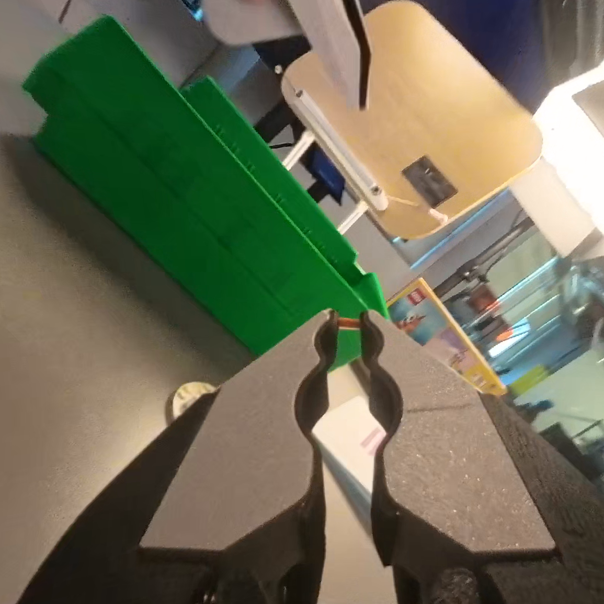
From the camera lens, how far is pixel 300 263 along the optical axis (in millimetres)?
323

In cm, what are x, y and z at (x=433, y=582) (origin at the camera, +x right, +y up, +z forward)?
(2.2, -4.7, 6.3)

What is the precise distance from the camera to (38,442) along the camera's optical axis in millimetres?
173

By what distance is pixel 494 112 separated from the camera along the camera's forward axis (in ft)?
1.831

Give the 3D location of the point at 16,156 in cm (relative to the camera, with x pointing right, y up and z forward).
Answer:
(-17.6, 8.8, 30.5)

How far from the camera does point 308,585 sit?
0.701 ft

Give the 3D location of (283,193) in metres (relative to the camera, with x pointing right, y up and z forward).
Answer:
(-0.015, 0.119, 0.509)

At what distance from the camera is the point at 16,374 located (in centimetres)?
18.9

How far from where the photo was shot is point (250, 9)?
201mm

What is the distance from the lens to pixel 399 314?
582 mm

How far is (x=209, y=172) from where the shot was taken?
1.020 ft

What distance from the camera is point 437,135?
0.566m

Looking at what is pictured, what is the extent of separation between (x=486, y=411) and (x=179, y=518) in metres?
0.063
